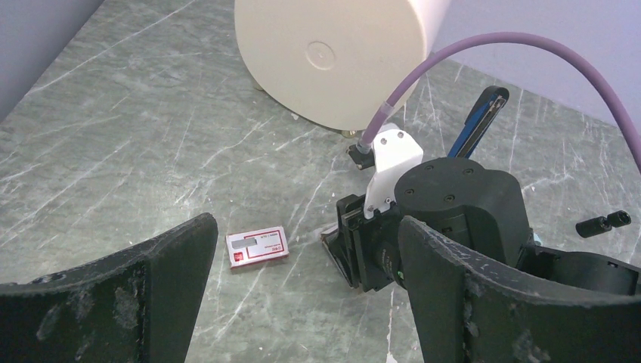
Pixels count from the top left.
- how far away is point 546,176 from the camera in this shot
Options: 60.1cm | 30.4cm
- 60.1cm
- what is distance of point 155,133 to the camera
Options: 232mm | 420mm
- 420mm
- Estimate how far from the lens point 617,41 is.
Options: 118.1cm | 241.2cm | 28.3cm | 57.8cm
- 57.8cm
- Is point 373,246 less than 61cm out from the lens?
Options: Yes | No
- Yes
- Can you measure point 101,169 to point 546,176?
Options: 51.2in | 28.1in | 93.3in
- 28.1in
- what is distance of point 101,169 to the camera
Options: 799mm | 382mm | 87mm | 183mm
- 382mm
